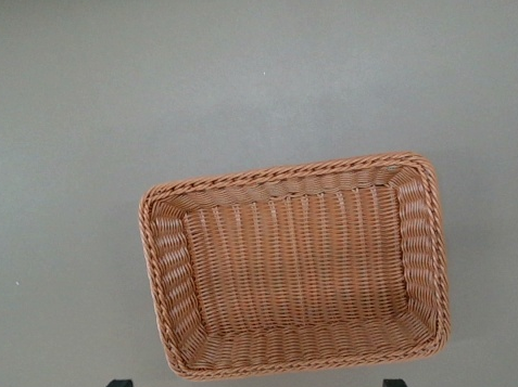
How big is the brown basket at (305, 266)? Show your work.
Real size ≈ 34.1 cm
Edges: (151, 286), (443, 251)
Size in the image = √((443 − 151)² + (286 − 251)²) = 294 px
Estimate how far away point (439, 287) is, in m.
0.48
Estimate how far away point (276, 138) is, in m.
0.53
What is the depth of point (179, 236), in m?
0.54
